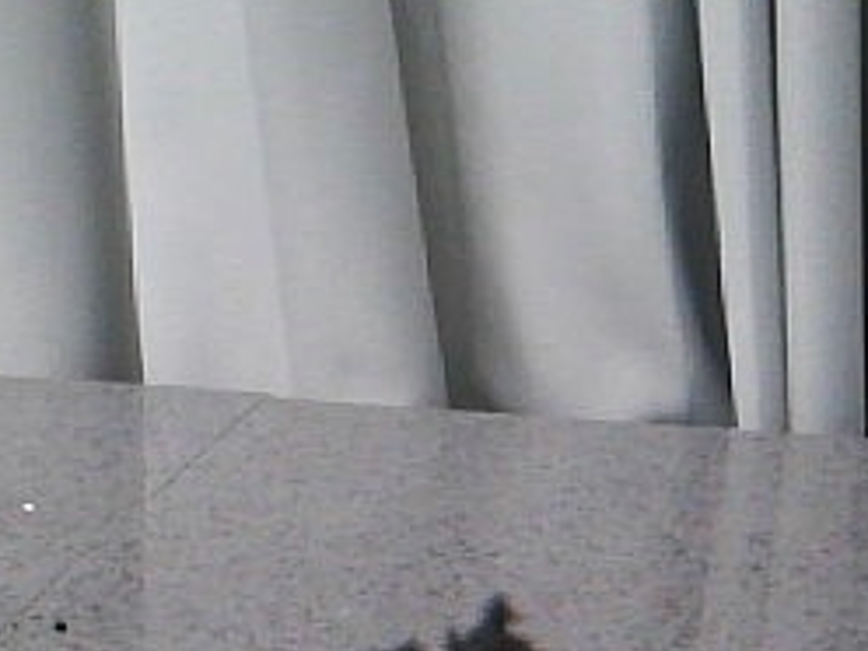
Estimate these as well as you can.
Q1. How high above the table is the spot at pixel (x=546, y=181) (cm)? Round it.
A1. 9 cm.

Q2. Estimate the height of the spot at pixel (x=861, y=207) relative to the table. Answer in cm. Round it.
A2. 8 cm.

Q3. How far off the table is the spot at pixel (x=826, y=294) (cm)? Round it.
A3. 5 cm.

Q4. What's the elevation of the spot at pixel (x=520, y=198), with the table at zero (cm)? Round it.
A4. 8 cm.

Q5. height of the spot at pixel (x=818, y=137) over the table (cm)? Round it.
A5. 11 cm.

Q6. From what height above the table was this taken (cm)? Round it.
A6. 21 cm.

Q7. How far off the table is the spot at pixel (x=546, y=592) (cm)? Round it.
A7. 0 cm.

